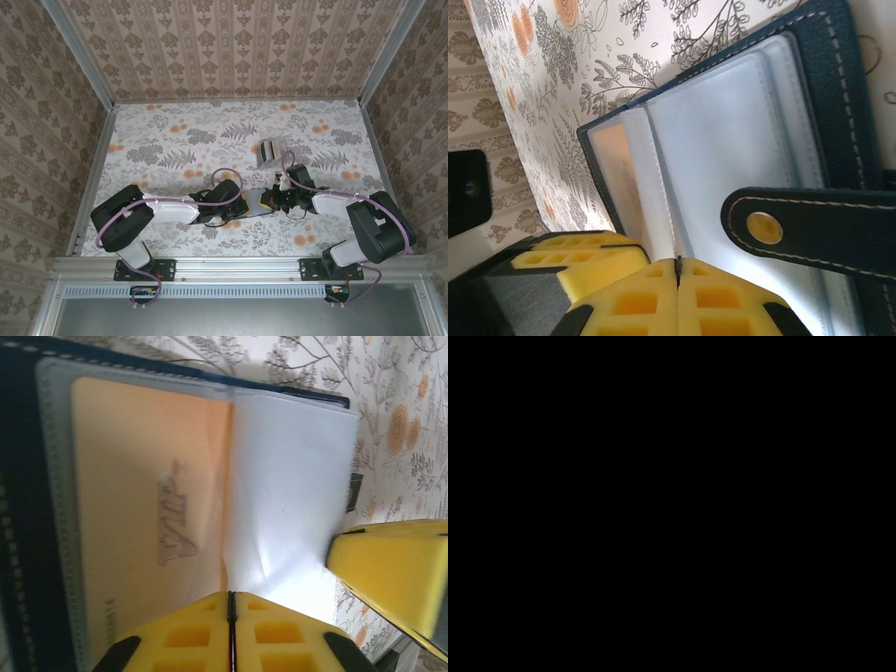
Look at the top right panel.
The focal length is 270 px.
How much extra distance from the camera does the card at 613,154 have compared with the dark stitched cover at 837,91, in cm? Tell me briefly. -> Something like 9 cm.
Pick the farther one: the surface at 541,176 or the surface at 883,306. Answer in a sentence. -> The surface at 541,176 lies farther out.
Estimate depth: the surface at 542,286. Measure in cm. Tell me briefly. -> Depth: 11 cm.
